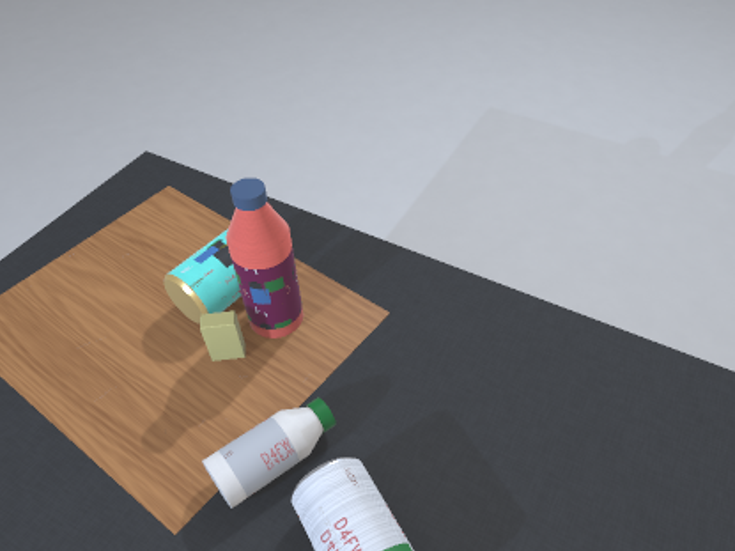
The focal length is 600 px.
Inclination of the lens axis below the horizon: 47°
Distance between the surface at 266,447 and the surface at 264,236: 18.6 cm
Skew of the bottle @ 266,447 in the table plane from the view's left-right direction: 38°
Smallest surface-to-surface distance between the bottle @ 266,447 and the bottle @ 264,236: 10.4 cm
